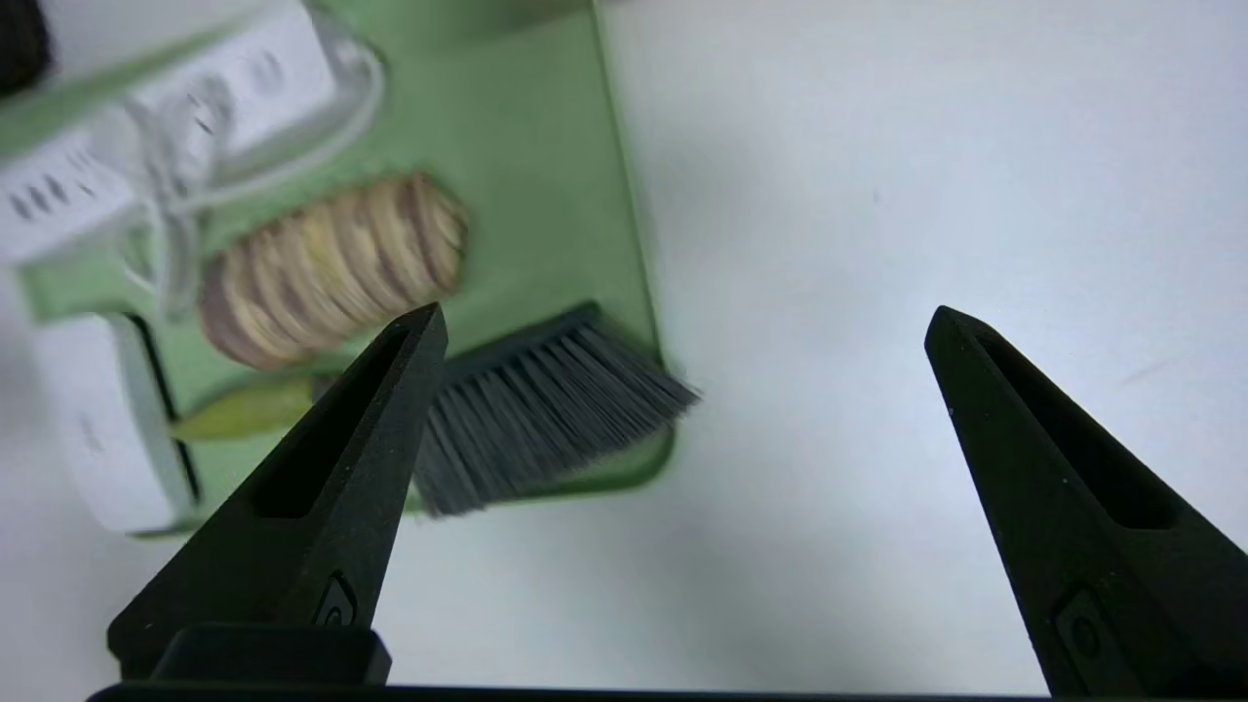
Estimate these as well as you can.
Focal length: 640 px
Prompt: What's the grasp width for the ridged tan roll in cm? No need to be exact. Return JSON.
Response: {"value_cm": 6}

